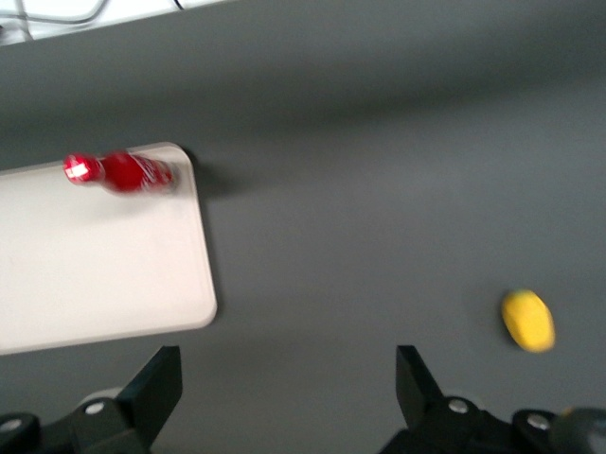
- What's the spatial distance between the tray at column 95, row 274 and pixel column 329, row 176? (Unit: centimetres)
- 38.4 centimetres
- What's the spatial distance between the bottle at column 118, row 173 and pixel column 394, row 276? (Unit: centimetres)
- 38.0 centimetres
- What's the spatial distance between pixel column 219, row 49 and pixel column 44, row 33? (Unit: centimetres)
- 26.3 centimetres
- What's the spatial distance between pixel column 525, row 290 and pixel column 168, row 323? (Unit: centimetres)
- 52.8 centimetres
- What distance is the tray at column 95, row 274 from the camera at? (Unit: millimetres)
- 551 millimetres
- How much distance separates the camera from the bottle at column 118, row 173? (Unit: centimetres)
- 39.3 centimetres
